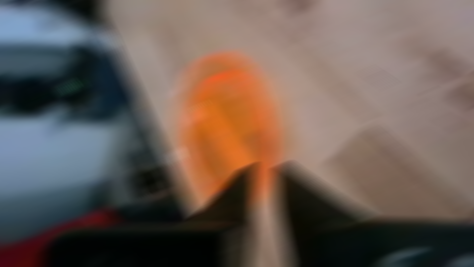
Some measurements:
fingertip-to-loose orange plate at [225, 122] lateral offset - 3 cm to the left
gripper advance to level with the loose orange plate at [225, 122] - 14 cm
